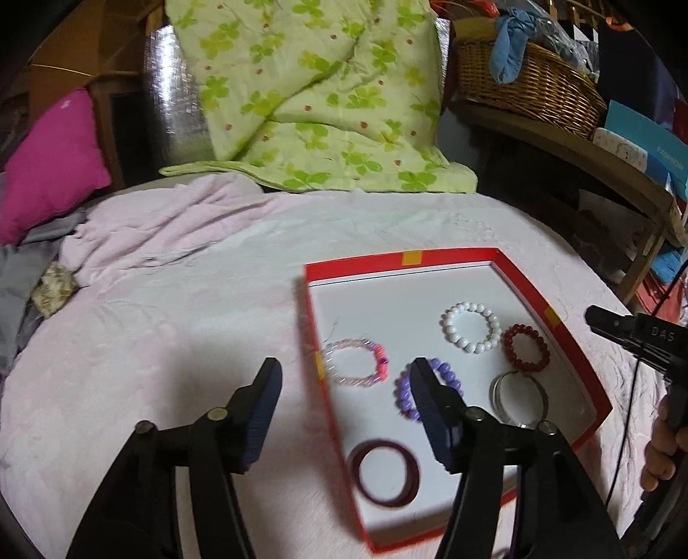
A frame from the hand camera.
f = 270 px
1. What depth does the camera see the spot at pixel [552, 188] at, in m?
0.663 meters
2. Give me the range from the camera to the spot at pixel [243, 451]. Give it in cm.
6.6 centimeters
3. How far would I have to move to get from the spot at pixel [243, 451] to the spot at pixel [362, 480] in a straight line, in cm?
12.1 centimeters
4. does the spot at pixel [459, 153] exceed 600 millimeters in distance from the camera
Yes
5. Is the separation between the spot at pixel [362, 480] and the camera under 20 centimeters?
Yes
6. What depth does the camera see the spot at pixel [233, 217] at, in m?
0.418 meters
